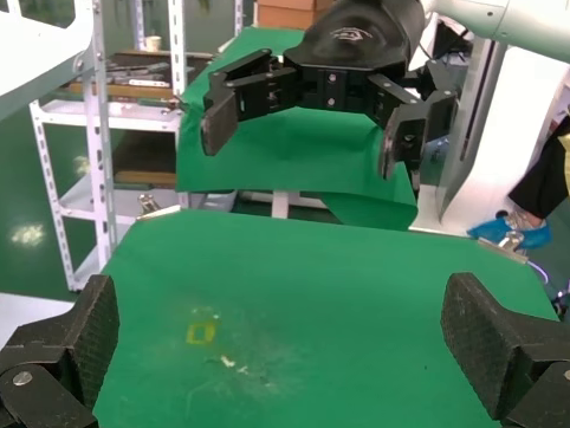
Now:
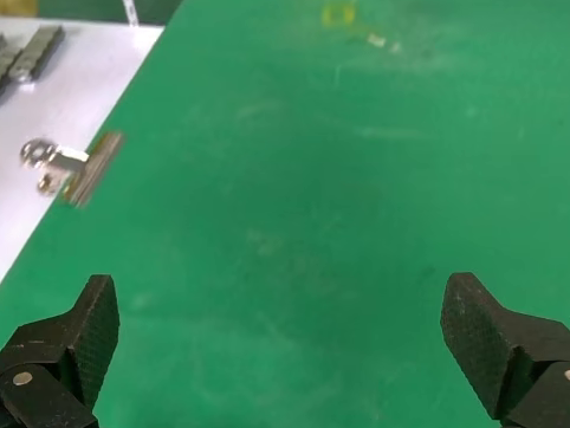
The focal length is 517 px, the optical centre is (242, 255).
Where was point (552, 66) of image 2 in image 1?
[363, 394]
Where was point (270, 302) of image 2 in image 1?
out of view
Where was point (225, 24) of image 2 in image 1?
hidden
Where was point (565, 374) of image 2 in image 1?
on the gripper
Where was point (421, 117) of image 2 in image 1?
out of view
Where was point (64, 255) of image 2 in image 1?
out of view
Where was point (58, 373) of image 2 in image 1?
on the gripper
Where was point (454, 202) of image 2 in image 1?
out of view
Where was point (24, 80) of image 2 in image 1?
out of view
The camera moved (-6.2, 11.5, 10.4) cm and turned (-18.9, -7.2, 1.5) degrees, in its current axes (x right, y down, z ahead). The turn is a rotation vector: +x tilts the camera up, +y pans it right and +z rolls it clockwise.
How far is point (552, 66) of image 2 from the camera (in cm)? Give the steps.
Match in image 1: (363, 394)
Lens distortion: small
Corrected for the turn = (363, 394) rotated by (18.9, 7.2, -1.5) degrees = (431, 218)
Parallax in y = 218 - 66 = 152 px
Pixels from centre = 218 - 255 = -37 px
Depth = (focal length * move down - pixels from centre * move ahead) / parallax = (517 * 11.5 - (-37) * 10.4) / 152 = (5945.5 - (-384.8)) / 152 = 6330.3 / 152 = 41.6 cm
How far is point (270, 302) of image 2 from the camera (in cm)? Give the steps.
Match in image 1: out of view, so can't triangulate
Estimated depth ≈ 29.1 cm
